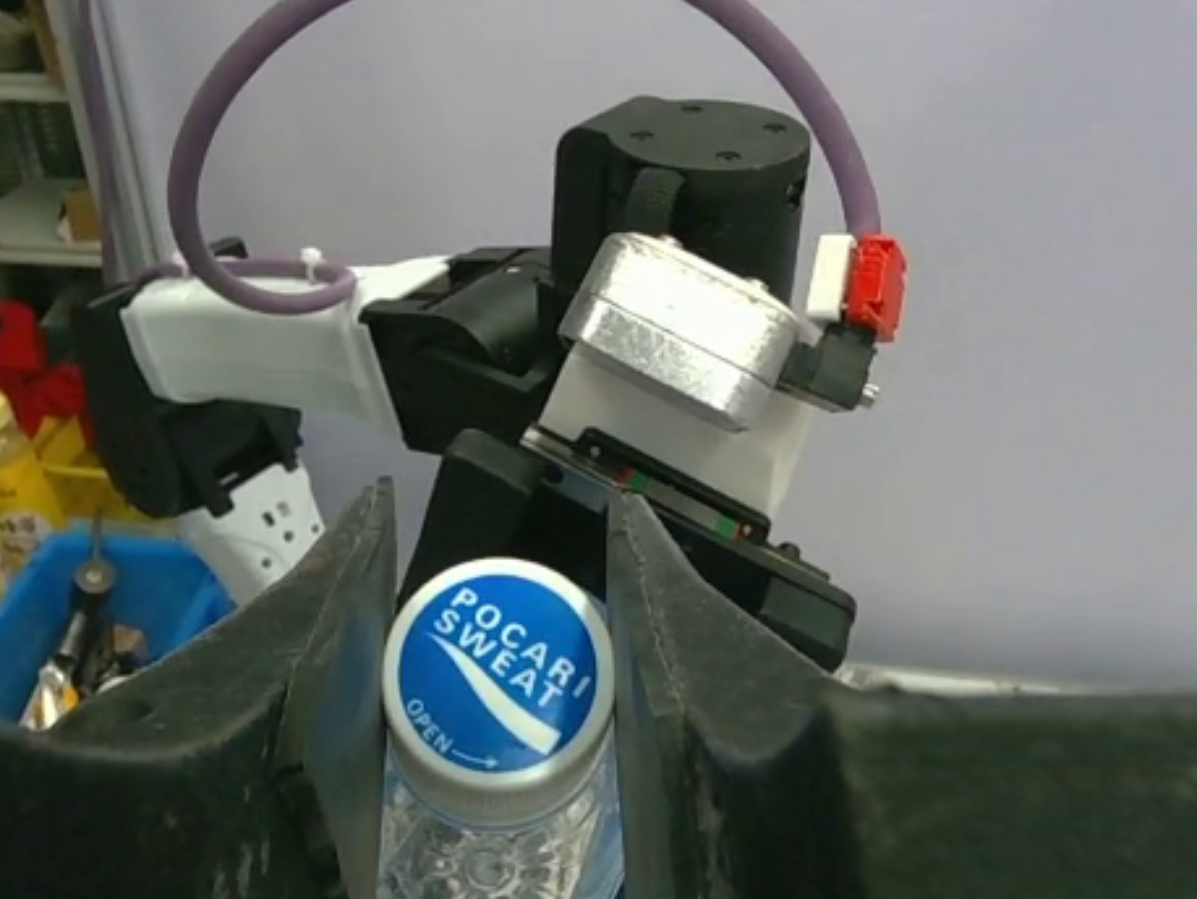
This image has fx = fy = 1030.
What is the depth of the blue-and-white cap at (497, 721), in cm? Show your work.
Actual size ≈ 3.2 cm
Endpoints: (497, 557), (497, 821)
Size in pixels = 821 - 557 = 264 px
Depth = focal length * actual size / size in pixels = 1030 * 3.2 / 264 = 12.5 cm
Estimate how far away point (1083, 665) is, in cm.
84.9
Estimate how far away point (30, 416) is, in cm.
211.4
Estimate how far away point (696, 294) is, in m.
0.20
